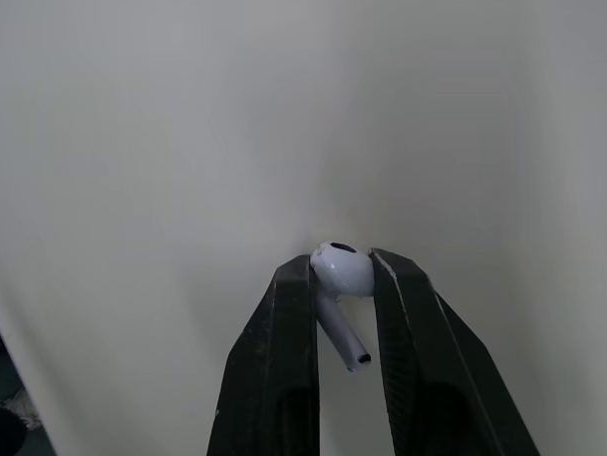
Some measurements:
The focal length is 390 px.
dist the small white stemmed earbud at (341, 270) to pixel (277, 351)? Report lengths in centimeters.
Looks like 3.0 centimeters.
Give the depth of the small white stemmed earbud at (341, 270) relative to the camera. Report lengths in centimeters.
About 9.0 centimeters from the camera.
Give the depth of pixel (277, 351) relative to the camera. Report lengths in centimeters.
The depth is 6.6 centimeters.
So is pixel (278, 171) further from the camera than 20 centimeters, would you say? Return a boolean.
False
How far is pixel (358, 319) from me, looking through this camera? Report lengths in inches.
It's roughly 3.8 inches from the lens.
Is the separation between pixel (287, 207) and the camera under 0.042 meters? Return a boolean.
False
